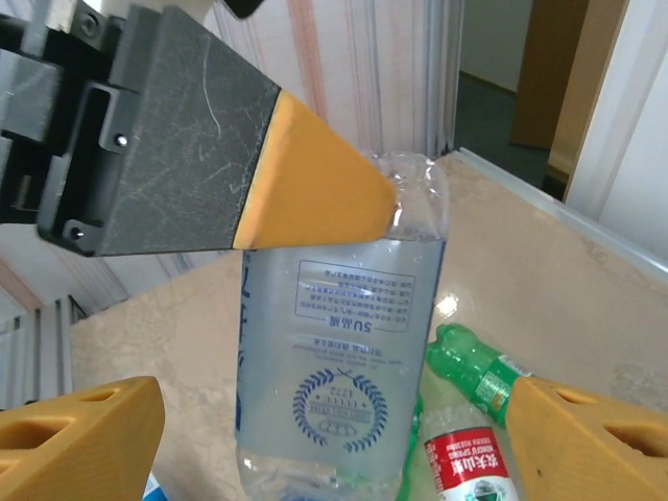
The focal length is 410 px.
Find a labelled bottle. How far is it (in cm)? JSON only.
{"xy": [460, 359], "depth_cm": 41.8}
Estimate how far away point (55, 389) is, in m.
0.52
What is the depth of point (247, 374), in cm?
12.7
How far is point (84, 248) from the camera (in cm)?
9.8
